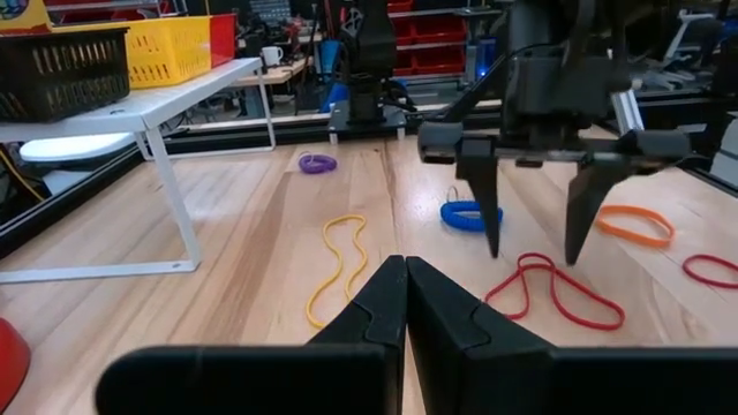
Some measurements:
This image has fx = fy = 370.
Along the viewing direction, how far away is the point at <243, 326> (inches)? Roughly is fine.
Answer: 10 in.
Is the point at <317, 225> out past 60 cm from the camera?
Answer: No.
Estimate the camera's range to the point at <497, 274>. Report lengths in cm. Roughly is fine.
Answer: 29 cm.
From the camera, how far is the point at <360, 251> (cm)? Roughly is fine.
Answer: 33 cm.
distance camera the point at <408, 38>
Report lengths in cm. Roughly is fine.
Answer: 378 cm.
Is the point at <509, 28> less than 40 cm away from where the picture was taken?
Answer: Yes.
